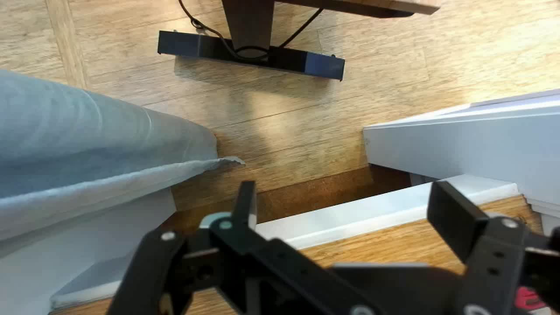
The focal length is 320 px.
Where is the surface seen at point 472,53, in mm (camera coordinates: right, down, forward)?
(850, -479, 1438)

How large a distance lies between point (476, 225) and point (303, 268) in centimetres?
7.9

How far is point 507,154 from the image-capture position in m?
0.549

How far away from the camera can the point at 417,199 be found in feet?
1.918

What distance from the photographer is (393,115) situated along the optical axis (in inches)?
56.60

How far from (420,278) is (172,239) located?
0.254 feet

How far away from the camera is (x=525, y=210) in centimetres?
52.7

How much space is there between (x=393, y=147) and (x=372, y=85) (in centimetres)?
46.9

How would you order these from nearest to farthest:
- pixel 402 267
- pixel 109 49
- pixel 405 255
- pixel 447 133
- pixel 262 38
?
pixel 402 267
pixel 405 255
pixel 447 133
pixel 262 38
pixel 109 49

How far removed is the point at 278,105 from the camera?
1426 millimetres

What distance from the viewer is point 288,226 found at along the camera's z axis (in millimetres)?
613

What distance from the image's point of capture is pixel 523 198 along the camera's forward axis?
0.534m

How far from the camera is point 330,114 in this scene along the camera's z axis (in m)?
1.431

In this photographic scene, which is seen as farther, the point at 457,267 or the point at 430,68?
the point at 430,68

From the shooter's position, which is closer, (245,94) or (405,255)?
(405,255)

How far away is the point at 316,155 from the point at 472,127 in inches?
33.01

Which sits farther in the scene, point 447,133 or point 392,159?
point 392,159

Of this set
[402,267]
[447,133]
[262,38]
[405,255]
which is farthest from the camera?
[262,38]

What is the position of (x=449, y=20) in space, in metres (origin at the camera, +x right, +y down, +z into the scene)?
(0.744, -0.622, 1.430)

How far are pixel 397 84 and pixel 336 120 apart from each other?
31.6 cm

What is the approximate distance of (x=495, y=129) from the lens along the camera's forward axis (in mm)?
569

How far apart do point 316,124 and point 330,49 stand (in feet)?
1.102

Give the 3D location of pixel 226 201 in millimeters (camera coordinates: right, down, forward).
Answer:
(-244, 183, 1411)
